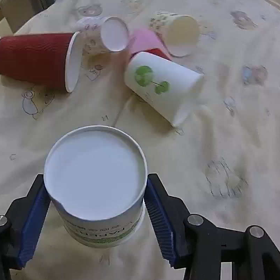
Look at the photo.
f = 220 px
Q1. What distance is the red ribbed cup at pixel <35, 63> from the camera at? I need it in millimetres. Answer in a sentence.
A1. It's roughly 243 mm from the lens.

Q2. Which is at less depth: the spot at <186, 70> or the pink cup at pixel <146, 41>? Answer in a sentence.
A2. The spot at <186, 70> is closer.

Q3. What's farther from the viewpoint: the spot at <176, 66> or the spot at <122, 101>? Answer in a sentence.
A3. The spot at <122, 101> is deeper.

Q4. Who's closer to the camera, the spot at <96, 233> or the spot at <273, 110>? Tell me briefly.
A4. the spot at <96, 233>

